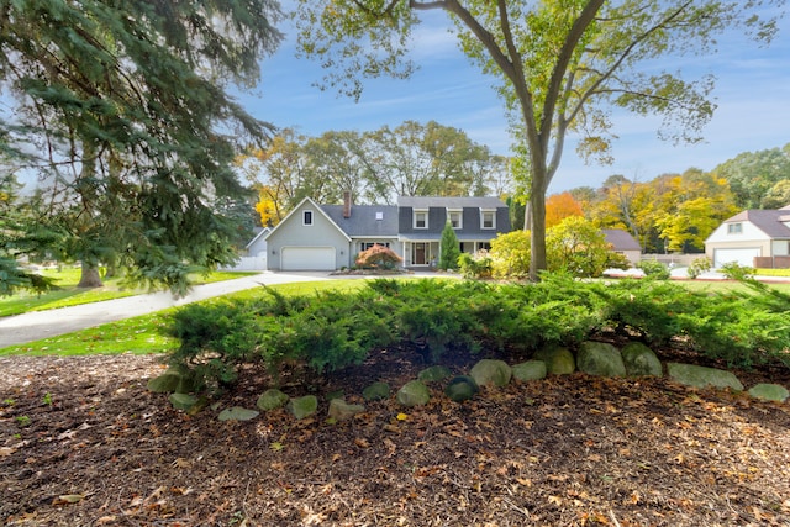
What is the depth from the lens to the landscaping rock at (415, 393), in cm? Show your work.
Edges: (395, 394), (430, 394)
Physical span across the view: about 26.9 cm
Span in the image = 430 - 395 = 35 px
Focal length: about 360 px
Depth = focal length * physical span / span in the image = 360 * 26.9 / 35 = 276.7 cm
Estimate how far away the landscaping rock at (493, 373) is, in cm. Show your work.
Edges: (469, 373), (512, 373)
Physical span across the view: about 37.0 cm
Span in the image = 512 - 469 = 43 px
Depth = focal length * physical span / span in the image = 360 * 37.0 / 43 = 309.8 cm
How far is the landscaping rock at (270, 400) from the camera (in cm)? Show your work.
Edges: (257, 400), (288, 399)
Physical span across the view: about 24.6 cm
Span in the image = sqrt((288 - 257)^2 + (400 - 399)^2) = 31 px
Depth = focal length * physical span / span in the image = 360 * 24.6 / 31 = 285.7 cm
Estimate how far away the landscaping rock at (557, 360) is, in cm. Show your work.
Edges: (534, 358), (574, 358)
Physical span across the view: about 37.2 cm
Span in the image = 574 - 534 = 40 px
Depth = focal length * physical span / span in the image = 360 * 37.2 / 40 = 334.8 cm
